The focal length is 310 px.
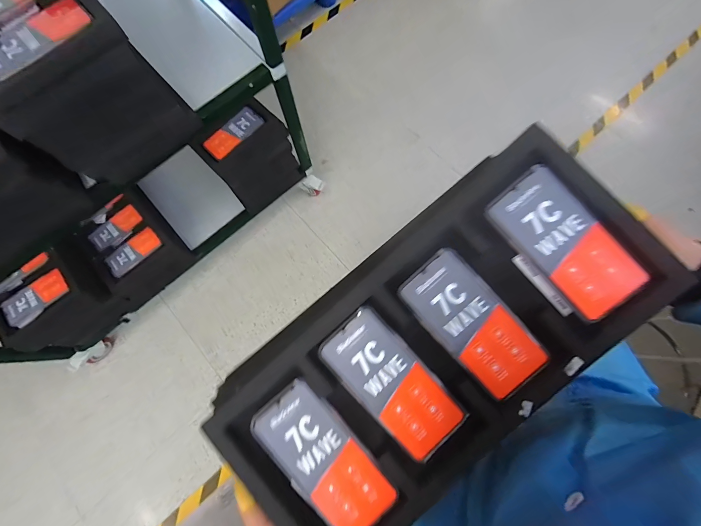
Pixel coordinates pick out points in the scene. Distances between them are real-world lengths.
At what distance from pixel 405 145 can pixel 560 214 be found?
1.178 metres

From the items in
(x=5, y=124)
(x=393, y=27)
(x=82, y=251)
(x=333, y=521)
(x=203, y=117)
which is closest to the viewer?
(x=333, y=521)

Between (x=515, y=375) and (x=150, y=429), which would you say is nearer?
(x=515, y=375)

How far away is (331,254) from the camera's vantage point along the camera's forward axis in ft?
4.040

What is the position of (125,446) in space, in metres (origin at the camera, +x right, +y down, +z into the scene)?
(-0.778, 0.633, 1.069)

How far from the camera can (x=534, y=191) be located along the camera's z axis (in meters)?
0.330

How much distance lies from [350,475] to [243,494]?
114mm

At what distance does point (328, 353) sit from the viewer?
0.345 metres

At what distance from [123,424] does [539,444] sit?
130.0 centimetres

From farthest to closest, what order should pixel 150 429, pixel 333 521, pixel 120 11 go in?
1. pixel 150 429
2. pixel 120 11
3. pixel 333 521

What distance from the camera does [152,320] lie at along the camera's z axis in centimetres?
115.6

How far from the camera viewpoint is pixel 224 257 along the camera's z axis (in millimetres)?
1227

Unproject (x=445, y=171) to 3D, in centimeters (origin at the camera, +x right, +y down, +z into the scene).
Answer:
(43.4, -41.8, 141.0)

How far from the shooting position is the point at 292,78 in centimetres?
122.0

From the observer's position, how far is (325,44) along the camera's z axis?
58.91 inches

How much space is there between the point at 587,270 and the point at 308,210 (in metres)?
1.060

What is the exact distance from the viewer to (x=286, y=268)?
122.8 cm

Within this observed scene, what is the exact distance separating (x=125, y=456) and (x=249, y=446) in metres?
1.093

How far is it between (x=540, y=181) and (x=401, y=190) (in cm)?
112.0

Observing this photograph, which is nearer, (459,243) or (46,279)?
(459,243)

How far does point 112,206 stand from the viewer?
3.285 ft

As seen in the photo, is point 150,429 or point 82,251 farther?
point 150,429

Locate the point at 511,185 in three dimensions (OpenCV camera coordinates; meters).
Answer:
(0.171, -0.082, 0.330)
